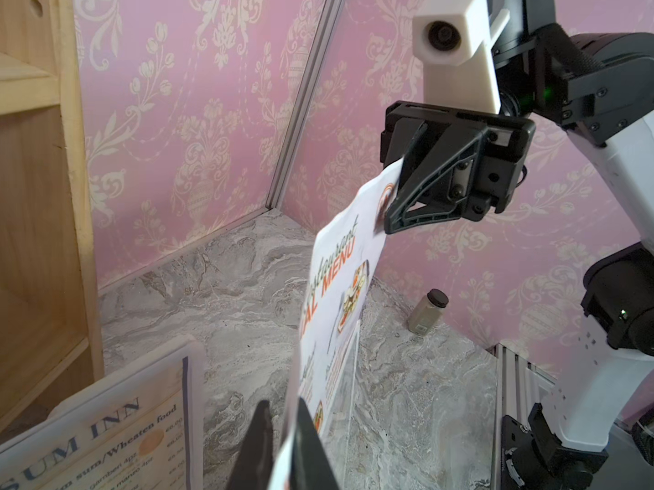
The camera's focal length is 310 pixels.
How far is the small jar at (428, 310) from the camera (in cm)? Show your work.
Actual size ≈ 11.4 cm
Edge pixels: (413, 332), (442, 292)
Size in pixels = √((442 - 413)² + (332 - 292)²) = 49 px
Depth = focal length × actual size / size in pixels = 310 × 11.4 / 49 = 72.1 cm
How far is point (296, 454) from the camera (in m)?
0.073
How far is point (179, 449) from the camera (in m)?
0.251
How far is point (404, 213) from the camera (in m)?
0.199
